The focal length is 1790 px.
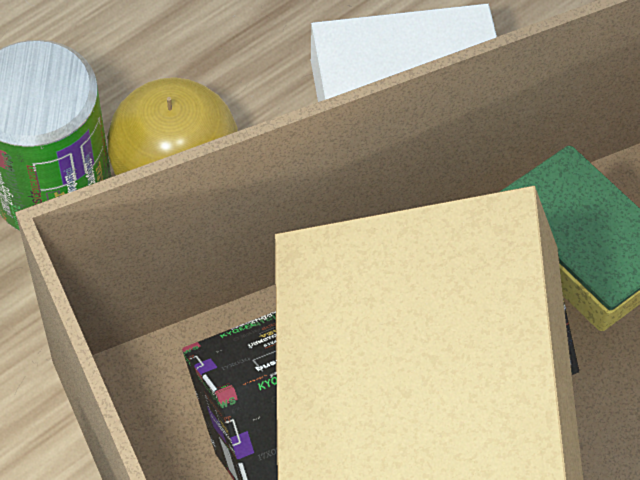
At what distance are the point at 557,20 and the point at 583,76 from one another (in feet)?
0.219

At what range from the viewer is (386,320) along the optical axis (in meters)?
0.915

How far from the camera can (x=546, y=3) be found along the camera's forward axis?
1.199m

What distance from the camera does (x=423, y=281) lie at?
0.920 m

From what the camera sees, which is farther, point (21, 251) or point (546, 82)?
point (21, 251)

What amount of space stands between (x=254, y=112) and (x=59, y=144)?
0.174 m

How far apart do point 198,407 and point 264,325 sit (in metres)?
0.076

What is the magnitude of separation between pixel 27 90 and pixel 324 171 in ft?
0.582

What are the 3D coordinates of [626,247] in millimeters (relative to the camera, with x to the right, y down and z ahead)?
(172, 4, 1006)

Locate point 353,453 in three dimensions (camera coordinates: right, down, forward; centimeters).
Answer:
(1.6, 10.5, 88.0)

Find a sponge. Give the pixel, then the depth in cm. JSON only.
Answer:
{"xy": [590, 235], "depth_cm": 100.9}

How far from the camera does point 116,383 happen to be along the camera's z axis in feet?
3.437

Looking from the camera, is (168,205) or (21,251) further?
(21,251)

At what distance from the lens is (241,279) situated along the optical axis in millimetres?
1059

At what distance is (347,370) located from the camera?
906 millimetres

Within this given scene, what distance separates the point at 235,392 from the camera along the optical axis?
938 mm

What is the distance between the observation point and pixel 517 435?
2.819ft
